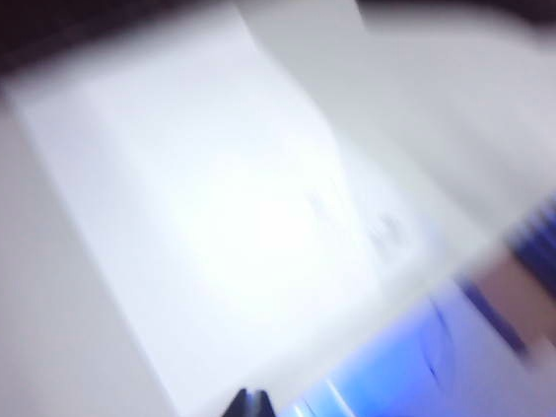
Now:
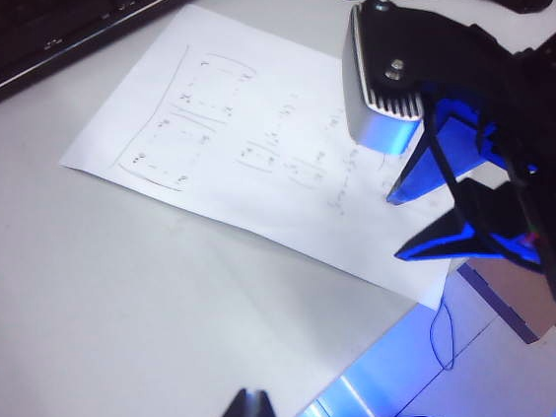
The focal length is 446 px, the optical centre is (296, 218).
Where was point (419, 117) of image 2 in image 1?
moved
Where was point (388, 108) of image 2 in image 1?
moved
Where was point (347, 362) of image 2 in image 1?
[346, 353]
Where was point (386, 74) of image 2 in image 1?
moved
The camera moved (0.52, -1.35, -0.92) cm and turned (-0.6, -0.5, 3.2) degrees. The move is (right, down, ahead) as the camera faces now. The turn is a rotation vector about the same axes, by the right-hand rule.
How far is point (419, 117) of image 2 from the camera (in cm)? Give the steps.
Same point in image 1: it moved, so can't triangulate
Depth: about 17.5 cm
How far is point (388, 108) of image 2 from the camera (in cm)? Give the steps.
Same point in image 1: it moved, so can't triangulate
Depth: about 17.2 cm
